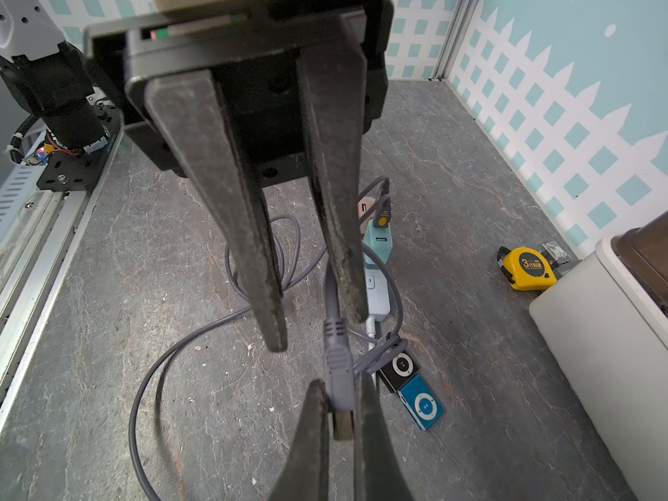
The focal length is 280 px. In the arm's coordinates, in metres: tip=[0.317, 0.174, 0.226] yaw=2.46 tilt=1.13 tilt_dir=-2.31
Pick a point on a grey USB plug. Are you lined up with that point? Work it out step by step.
Grey USB plug: at (338, 372)
Where the gripper would land, going straight down: (335, 402)
Error right in the picture ≈ -0.001 m
Error up in the picture ≈ 0.006 m
Picture right, in the arm's axes = (cos(yaw), sin(yaw)) = (cos(2.46), sin(2.46)) = (-0.777, 0.630)
Picture up, in the arm's axes = (-sin(yaw), cos(yaw)) = (-0.630, -0.777)
Move = error right * picture right + error up * picture up = -0.001 * (-0.777, 0.630) + 0.006 * (-0.630, -0.777) = (-0.003, -0.005) m
New position = tip + move = (0.317, 0.174) + (-0.003, -0.005) = (0.314, 0.169) m
Distance to move = sqrt((-0.003)^2 + (-0.005)^2) = 0.006 m
Lined up (within 0.02 m)? 0.006 < 0.02, so yes
